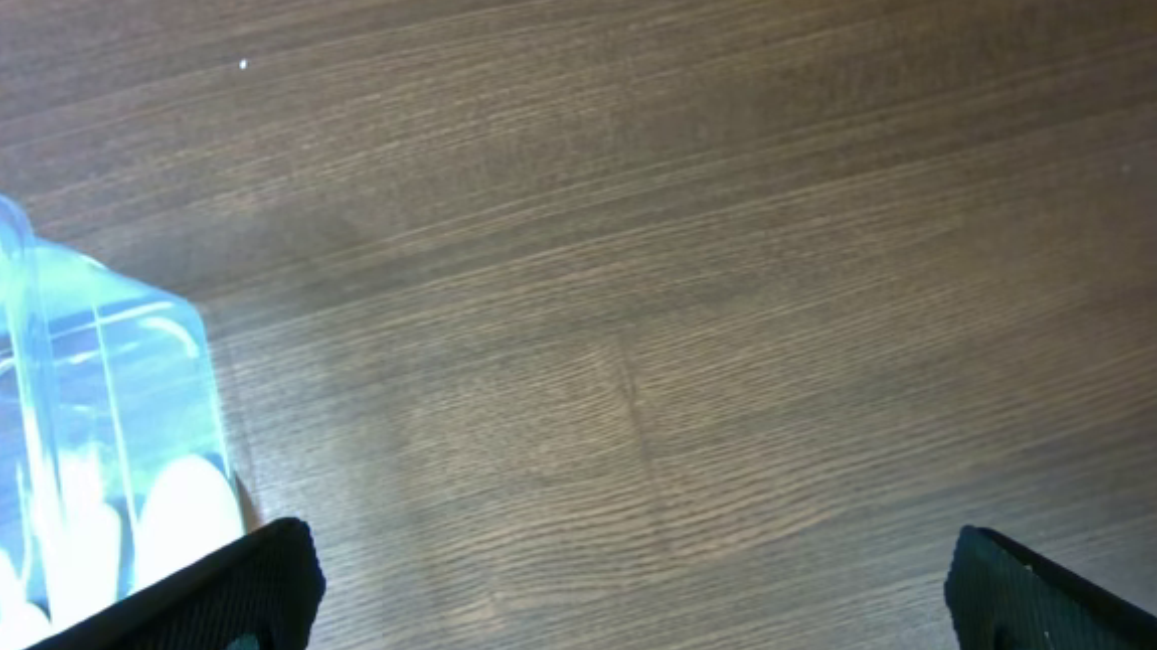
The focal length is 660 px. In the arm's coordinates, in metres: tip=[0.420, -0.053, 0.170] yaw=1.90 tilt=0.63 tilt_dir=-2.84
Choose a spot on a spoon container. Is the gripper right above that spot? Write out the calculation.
Spoon container: at (95, 439)
Spot straight below the gripper: (624, 486)
Gap right in the image ≈ -0.222 m
Gap up in the image ≈ 0.017 m
Image right, in the arm's axes = (cos(yaw), sin(yaw)) = (cos(1.90), sin(1.90)) = (-0.323, 0.946)
Image up, in the arm's axes = (-sin(yaw), cos(yaw)) = (-0.946, -0.323)
Move = gap right * image right + gap up * image up = -0.222 * (-0.323, 0.946) + 0.017 * (-0.946, -0.323) = (0.056, -0.216) m
New position = tip + move = (0.420, -0.053) + (0.056, -0.216) = (0.476, -0.269) m
Distance to move = sqrt(0.056^2 + (-0.216)^2) = 0.223 m
Lined up (within 0.02 m)? 0.223 >= 0.02, so no
